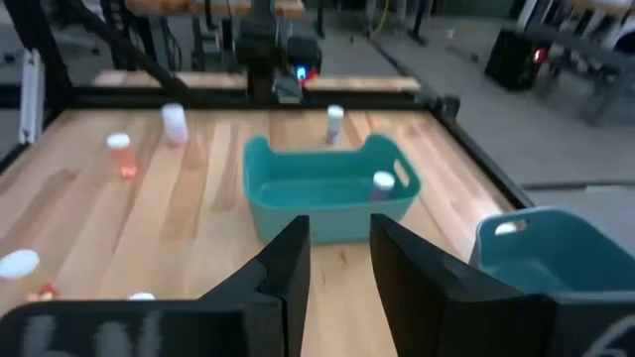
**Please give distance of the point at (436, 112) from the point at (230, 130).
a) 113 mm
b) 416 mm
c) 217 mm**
b) 416 mm

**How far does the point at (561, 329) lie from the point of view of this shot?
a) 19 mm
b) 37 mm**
b) 37 mm

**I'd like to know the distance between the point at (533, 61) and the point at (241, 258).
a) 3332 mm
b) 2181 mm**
a) 3332 mm

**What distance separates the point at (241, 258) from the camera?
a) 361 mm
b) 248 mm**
a) 361 mm

